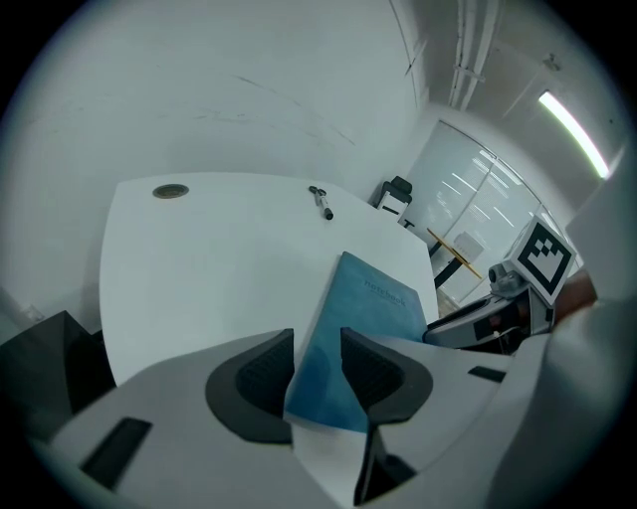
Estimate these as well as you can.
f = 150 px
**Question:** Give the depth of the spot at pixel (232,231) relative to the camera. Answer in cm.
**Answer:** 18.8

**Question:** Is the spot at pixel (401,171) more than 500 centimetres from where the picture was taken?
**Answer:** No

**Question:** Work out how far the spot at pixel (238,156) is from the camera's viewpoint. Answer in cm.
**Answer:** 50.5

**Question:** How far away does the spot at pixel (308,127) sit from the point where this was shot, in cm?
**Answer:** 64.8

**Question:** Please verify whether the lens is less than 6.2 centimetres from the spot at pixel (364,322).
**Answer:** No

